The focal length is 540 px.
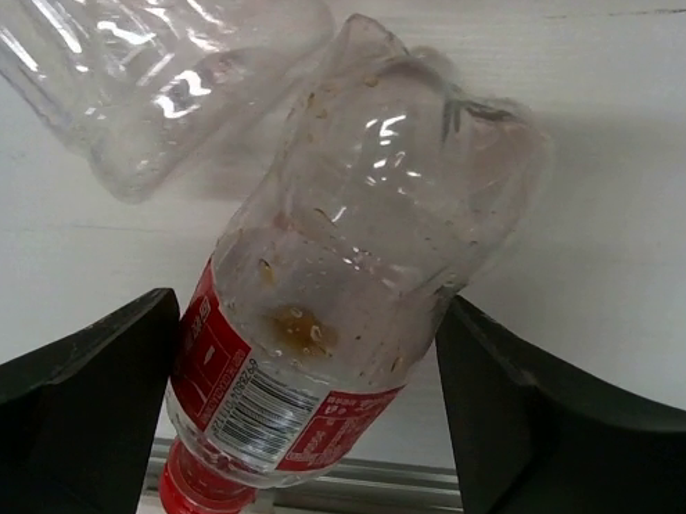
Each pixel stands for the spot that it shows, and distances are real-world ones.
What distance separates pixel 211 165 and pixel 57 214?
0.060m

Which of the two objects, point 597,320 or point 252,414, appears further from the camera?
point 597,320

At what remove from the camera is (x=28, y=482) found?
0.076 metres

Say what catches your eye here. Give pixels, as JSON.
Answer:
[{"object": "plain clear bottle", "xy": [122, 33]}, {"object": "clear red-labelled bottle", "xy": [358, 227]}]

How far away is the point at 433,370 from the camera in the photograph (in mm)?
183

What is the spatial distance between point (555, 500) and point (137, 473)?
8.8 cm

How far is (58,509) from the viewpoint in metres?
0.084

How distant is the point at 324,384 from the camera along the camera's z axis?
0.405 feet

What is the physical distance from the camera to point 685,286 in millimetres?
157

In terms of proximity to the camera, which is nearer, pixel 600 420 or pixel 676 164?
pixel 600 420

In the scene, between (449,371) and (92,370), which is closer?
(92,370)

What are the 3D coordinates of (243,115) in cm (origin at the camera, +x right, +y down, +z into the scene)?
(-2.9, -4.1, 15.5)

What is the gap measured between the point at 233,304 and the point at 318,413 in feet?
0.106

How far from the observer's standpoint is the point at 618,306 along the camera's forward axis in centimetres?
16.3

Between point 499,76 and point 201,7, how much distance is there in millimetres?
81

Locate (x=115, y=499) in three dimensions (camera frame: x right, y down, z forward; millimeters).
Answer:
(-45, 48, 106)

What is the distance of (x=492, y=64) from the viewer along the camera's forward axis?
139 mm

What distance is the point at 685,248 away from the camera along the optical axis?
152mm
